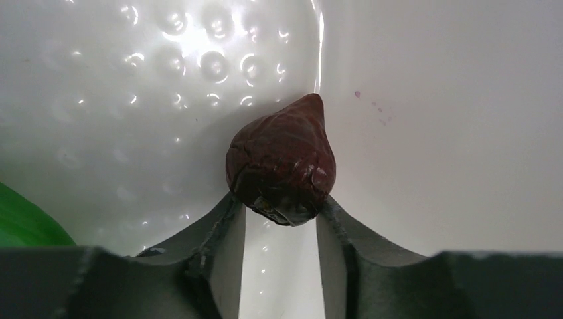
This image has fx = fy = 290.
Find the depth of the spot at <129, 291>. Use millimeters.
41 millimeters
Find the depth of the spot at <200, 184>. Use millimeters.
148 millimeters
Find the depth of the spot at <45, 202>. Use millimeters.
117 millimeters
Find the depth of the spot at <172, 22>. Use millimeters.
116 millimeters
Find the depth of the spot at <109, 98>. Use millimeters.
115 millimeters
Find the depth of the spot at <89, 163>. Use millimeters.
120 millimeters
